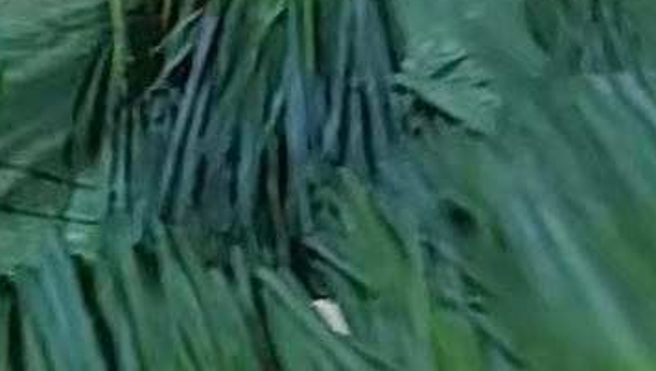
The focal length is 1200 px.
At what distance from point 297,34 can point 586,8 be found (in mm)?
282

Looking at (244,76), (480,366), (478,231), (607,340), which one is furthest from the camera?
(244,76)

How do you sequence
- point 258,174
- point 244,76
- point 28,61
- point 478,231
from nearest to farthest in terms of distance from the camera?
point 478,231 → point 258,174 → point 244,76 → point 28,61

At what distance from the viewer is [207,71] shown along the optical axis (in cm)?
102.9

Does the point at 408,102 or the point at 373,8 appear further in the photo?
the point at 373,8

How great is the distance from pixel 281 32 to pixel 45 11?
1.090 feet

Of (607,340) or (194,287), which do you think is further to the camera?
(194,287)

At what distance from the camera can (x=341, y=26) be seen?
1072 mm

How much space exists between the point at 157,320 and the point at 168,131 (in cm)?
25.4

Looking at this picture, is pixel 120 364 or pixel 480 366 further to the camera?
pixel 120 364

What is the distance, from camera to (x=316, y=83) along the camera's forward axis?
1.008 m

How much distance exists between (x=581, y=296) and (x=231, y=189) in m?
0.343

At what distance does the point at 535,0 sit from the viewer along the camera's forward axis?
1.154m

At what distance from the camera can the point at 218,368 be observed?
0.741m

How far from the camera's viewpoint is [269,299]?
2.635ft

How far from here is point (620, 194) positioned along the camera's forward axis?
0.657 meters

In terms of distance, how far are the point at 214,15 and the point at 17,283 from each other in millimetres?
379

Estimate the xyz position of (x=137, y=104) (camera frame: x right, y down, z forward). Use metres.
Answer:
(-0.166, -0.071, 1.049)

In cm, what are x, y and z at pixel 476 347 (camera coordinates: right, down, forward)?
(8.1, 8.8, 65.1)

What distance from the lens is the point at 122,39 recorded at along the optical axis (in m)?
1.165

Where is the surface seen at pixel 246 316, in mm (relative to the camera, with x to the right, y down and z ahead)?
(-54, 86, 793)

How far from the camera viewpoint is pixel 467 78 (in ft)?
3.291

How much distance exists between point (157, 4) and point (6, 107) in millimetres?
206
